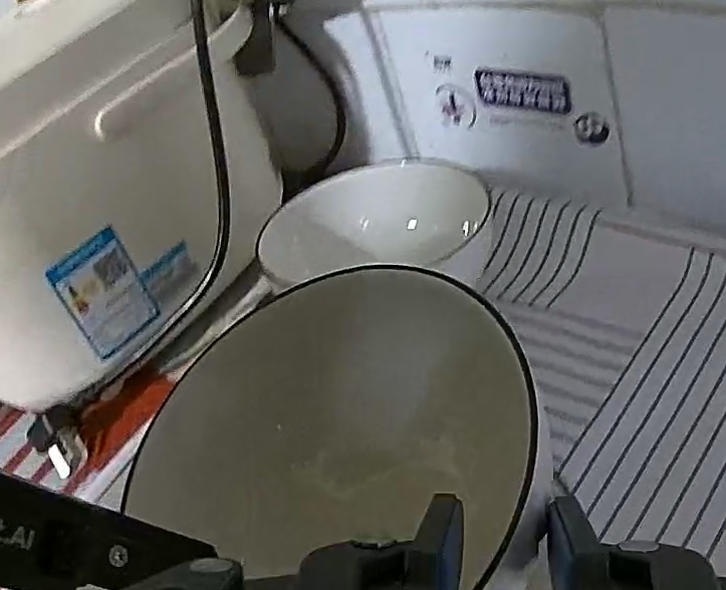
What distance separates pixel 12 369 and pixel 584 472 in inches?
12.44

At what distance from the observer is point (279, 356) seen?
0.655ft

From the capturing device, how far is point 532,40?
0.368 meters

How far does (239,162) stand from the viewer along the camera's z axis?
1.456ft

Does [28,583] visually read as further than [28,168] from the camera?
No

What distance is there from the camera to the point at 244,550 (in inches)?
7.27

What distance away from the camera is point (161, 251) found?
0.412m

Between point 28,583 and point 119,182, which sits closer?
point 28,583

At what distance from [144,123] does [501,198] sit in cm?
20.9

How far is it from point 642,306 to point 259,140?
0.847 ft

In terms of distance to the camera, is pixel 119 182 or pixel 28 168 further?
pixel 119 182

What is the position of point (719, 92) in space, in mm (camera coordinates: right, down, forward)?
(163, -98, 313)

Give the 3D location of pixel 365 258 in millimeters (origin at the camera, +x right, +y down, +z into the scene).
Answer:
(1, -20, 401)

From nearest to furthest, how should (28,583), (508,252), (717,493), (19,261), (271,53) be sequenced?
1. (28,583)
2. (717,493)
3. (19,261)
4. (508,252)
5. (271,53)

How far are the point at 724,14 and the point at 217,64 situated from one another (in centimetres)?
26.4

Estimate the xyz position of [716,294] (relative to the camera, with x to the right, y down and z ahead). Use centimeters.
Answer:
(16.3, -0.2, 32.0)

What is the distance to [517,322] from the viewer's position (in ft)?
1.161

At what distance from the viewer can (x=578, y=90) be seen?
370mm

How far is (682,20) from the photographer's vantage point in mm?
303

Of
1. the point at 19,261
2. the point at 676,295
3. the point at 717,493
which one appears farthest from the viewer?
the point at 19,261

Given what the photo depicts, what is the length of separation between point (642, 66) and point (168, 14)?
9.95 inches

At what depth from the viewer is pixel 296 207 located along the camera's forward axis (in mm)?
398

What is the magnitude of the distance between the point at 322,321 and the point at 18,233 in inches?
9.30
